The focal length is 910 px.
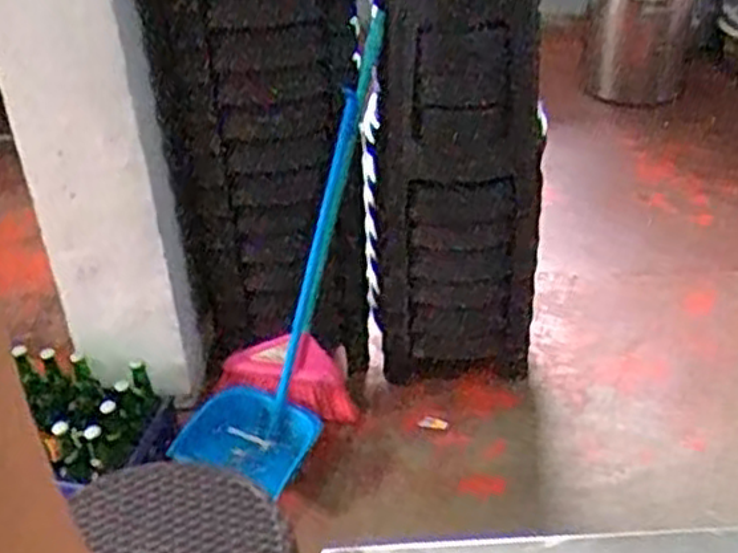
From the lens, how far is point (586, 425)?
6.256ft

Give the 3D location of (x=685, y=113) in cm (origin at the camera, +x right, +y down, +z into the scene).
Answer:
(85.8, -44.3, 244.7)

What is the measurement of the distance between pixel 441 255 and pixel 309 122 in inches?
18.96

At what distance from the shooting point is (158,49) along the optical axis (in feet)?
5.56

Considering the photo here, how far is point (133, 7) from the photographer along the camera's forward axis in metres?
1.67

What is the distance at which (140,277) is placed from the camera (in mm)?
1827

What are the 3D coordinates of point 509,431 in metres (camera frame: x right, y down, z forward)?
(0.301, 0.333, 1.947)

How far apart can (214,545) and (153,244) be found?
933 millimetres

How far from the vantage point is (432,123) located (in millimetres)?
1760

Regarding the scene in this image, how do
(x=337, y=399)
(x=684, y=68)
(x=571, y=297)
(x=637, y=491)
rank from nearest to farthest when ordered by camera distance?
(x=637, y=491) → (x=337, y=399) → (x=571, y=297) → (x=684, y=68)

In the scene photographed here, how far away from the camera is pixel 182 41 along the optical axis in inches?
65.21

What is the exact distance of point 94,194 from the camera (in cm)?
167.9

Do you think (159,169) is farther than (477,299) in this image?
No

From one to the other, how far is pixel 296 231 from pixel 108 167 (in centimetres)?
39.0

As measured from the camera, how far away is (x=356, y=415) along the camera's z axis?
1.95 meters

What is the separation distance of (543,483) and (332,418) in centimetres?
46.2

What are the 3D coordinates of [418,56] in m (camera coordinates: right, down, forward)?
(0.090, -0.397, 1.629)

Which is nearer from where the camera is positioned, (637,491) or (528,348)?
(637,491)

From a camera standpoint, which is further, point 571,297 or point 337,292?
point 571,297

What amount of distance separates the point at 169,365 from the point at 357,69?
0.73 metres

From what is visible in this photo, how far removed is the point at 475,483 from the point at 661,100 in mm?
1370

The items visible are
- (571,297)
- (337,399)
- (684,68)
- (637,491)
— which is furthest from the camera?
(684,68)

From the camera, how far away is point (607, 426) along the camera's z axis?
74.35 inches
